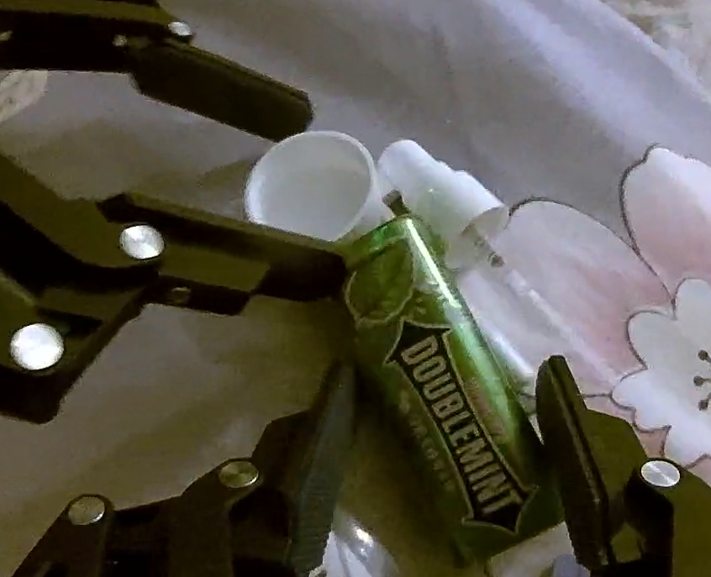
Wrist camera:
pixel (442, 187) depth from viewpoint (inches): 5.0
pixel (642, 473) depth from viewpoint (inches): 2.8
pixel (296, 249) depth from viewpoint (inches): 4.3
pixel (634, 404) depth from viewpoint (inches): 5.0
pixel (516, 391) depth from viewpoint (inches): 4.7
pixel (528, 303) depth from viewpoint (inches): 5.4
